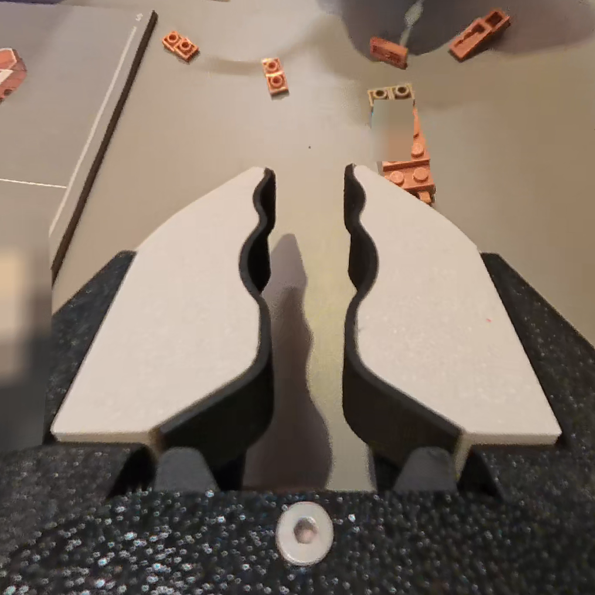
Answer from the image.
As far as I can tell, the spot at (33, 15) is 21 cm from the camera.
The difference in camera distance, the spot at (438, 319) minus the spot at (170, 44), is -11 cm.
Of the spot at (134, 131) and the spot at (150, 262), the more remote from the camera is the spot at (134, 131).
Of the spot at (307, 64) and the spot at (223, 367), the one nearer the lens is the spot at (223, 367).
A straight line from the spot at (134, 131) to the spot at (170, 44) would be 4 cm long.
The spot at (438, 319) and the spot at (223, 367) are 4 cm apart.
